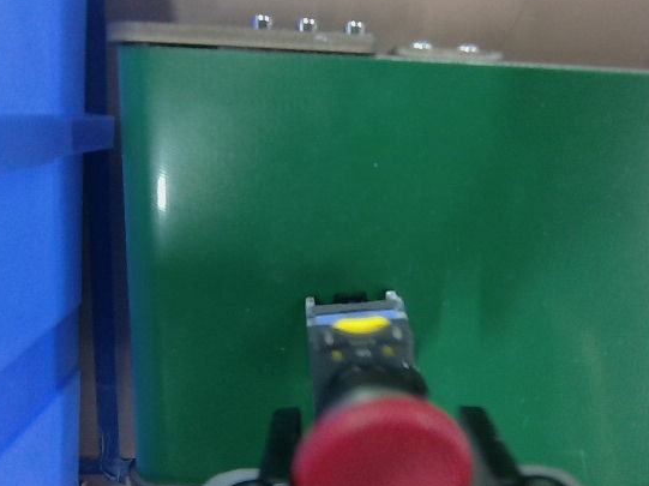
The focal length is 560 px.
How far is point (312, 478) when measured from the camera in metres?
0.117

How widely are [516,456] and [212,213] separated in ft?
0.454

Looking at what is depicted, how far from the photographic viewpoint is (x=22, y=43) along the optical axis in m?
0.178

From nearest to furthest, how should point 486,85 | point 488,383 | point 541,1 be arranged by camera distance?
point 486,85, point 488,383, point 541,1

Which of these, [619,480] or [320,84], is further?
[619,480]

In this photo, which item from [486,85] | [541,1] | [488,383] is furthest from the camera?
[541,1]

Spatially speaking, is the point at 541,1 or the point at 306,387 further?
the point at 541,1

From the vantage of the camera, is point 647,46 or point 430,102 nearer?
point 430,102

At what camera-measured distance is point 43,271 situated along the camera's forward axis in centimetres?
20.3

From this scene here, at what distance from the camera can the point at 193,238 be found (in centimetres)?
18.6

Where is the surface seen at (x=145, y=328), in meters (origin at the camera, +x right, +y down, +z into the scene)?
(-0.061, 0.029, 0.194)

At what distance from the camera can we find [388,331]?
0.513ft

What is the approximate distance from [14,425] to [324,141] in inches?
5.70

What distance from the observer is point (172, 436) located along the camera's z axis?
0.668 ft

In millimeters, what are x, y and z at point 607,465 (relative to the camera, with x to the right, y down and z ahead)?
(104, 81, 202)

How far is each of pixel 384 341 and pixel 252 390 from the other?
0.219 ft

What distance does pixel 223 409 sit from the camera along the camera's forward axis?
0.200m

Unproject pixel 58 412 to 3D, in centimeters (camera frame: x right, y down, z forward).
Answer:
(-10.8, 6.9, 23.1)

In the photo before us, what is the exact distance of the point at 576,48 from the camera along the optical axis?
233 millimetres

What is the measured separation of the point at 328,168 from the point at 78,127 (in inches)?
3.95

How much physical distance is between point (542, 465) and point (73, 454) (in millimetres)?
197

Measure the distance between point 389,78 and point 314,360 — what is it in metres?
0.088

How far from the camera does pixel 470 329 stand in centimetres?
19.0
